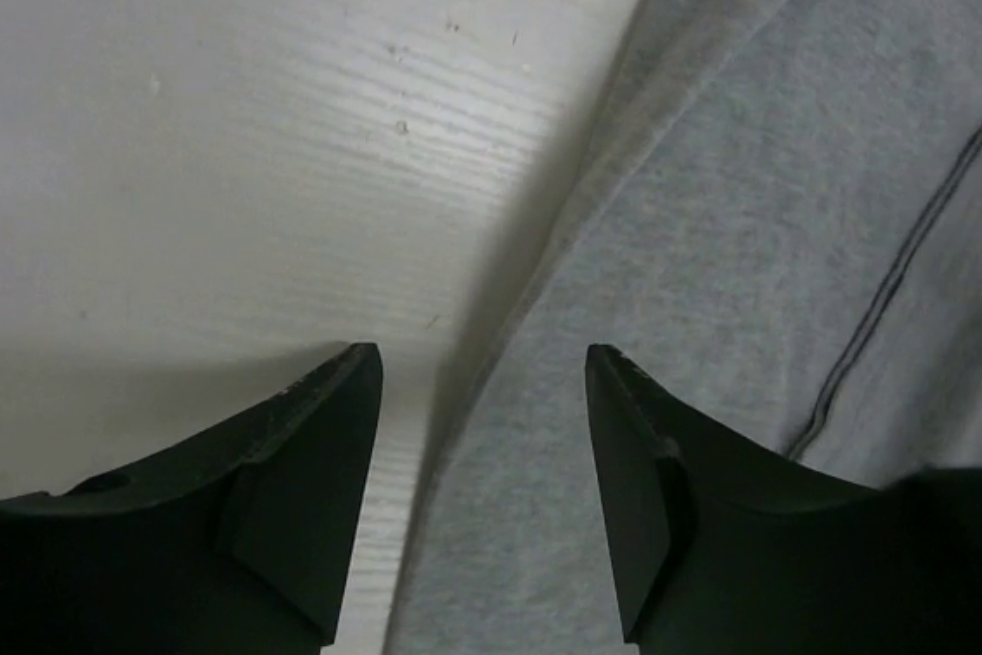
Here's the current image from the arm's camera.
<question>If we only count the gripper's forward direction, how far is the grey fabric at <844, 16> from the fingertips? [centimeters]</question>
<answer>11.7 cm</answer>
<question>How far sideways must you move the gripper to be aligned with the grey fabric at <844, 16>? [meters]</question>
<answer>Right: 0.113 m</answer>
